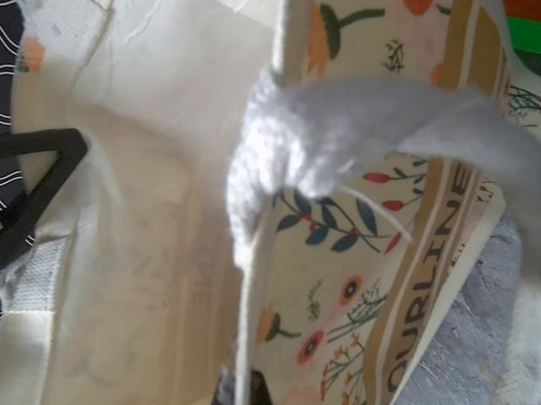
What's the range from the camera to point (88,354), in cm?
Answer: 21.4 centimetres.
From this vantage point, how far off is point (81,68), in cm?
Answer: 18.8 centimetres.
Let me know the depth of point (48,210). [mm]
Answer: 197 millimetres.
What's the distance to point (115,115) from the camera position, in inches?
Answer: 8.4 inches.
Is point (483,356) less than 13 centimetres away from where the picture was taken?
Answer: No.
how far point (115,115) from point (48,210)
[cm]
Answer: 6.7 centimetres.
